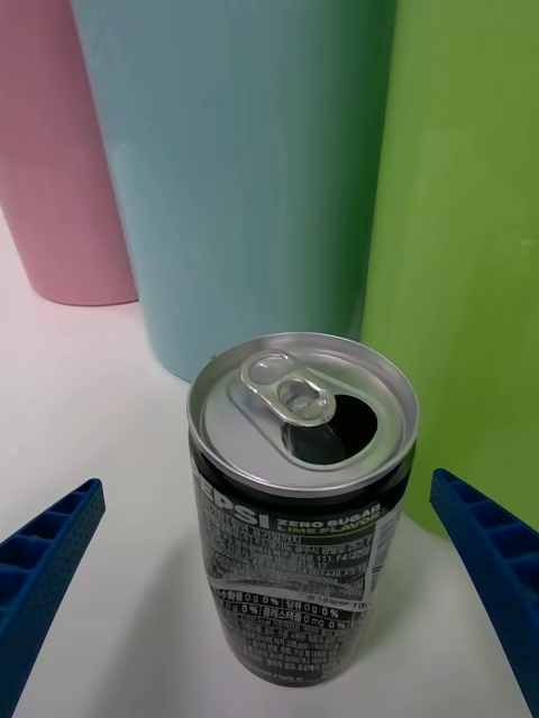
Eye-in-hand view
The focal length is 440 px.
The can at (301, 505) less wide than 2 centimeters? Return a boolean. False
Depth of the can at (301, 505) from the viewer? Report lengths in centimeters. 8.5 centimeters
